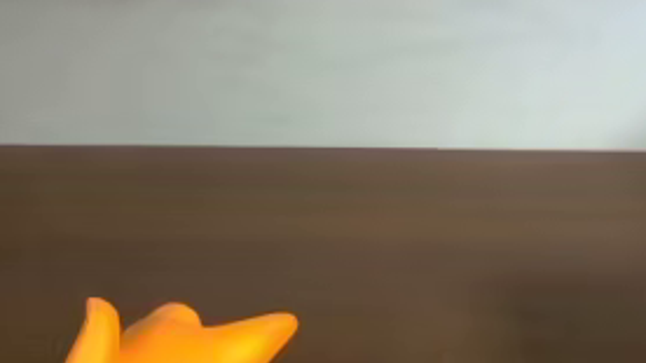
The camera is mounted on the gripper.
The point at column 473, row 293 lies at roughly 43 cm from the camera.
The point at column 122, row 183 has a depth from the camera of 56 cm.
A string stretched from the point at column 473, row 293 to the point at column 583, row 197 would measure 16 cm.
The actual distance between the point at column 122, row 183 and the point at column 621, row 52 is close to 39 cm.
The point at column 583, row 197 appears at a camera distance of 55 cm.
